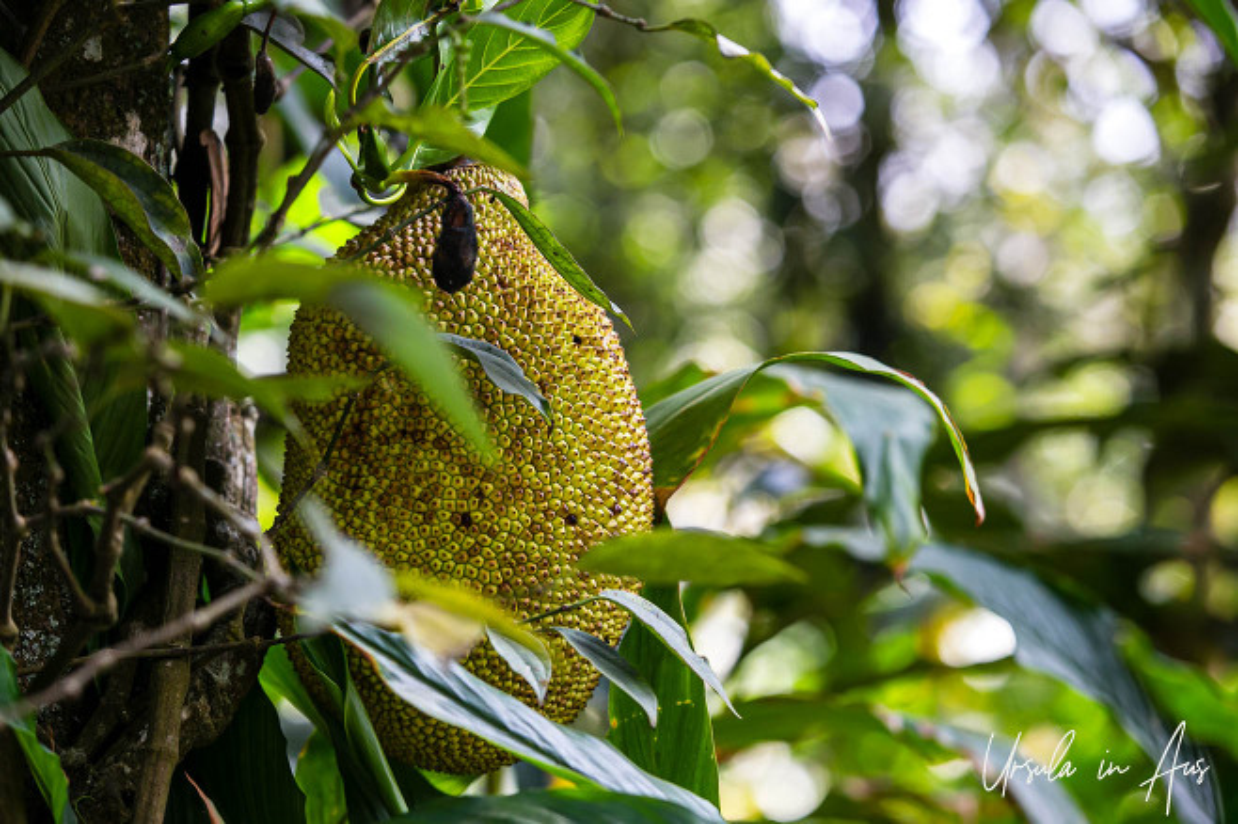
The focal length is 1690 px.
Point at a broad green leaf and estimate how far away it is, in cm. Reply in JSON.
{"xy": [505, 721], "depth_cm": 104.1}
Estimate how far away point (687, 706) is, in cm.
133.8
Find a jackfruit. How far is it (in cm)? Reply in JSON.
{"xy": [450, 482], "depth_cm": 114.8}
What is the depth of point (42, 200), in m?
1.088
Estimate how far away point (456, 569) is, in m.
1.142
